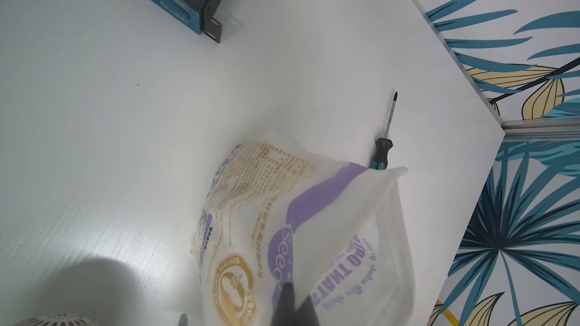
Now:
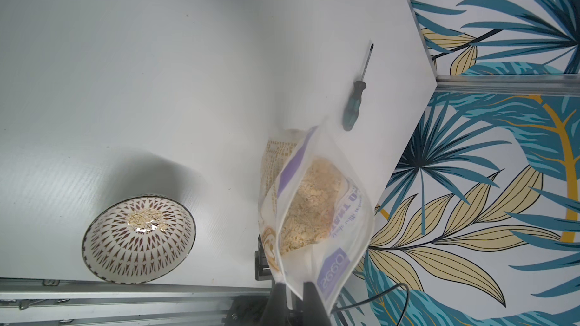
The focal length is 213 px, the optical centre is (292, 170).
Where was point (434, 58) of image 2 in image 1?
[493, 101]
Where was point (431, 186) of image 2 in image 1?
[528, 283]
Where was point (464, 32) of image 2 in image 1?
[536, 63]
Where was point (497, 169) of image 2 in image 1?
out of view
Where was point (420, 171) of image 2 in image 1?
[502, 255]
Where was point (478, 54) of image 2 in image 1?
[566, 89]
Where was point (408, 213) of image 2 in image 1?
[492, 324]
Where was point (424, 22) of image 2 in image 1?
[469, 62]
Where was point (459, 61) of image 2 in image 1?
[535, 100]
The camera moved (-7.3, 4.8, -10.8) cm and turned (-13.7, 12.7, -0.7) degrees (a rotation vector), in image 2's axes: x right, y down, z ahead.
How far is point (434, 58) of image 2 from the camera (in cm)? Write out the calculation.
Same point in image 1: (493, 101)
Lens distortion: small, but non-square pixels can throw off triangulation
Estimated depth ≈ 64.8 cm
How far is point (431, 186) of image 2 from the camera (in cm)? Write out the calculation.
Same point in image 1: (528, 283)
Lens distortion: small, but non-square pixels can throw off triangulation
Estimated depth ≈ 63.6 cm
